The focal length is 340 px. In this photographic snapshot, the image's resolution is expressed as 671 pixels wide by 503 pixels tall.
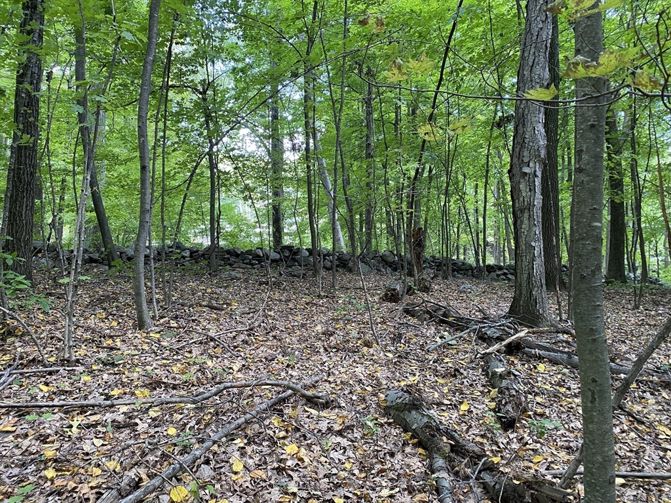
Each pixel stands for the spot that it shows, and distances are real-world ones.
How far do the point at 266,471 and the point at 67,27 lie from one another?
18.4 feet

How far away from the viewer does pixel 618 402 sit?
1976 mm

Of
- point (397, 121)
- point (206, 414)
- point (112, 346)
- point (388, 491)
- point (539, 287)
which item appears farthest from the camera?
point (397, 121)

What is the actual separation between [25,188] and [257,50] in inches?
195

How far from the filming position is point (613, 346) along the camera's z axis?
13.9 ft

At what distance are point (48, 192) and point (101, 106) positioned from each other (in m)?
5.49

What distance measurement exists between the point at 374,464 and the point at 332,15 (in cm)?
685

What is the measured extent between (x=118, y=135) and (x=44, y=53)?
462 centimetres

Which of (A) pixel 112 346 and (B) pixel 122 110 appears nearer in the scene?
(A) pixel 112 346

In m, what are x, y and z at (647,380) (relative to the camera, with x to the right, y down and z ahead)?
(3.04, 1.25, 3.31)

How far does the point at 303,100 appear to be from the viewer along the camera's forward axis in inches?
302

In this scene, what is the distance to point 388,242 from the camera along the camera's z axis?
46.0ft

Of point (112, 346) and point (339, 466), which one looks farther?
point (112, 346)

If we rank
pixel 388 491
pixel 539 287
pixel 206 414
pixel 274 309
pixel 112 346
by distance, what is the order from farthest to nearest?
1. pixel 274 309
2. pixel 539 287
3. pixel 112 346
4. pixel 206 414
5. pixel 388 491

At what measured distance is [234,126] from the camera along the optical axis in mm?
5523

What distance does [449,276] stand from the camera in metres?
10.2

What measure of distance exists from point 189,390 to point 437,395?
2.24 meters

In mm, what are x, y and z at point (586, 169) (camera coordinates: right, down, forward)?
(999, -327, 1354)

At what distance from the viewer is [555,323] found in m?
4.48

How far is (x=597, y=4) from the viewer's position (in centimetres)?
118

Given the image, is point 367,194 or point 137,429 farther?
point 367,194

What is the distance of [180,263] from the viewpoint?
8570mm

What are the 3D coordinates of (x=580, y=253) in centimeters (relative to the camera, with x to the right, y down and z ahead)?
(99, 1, 137)
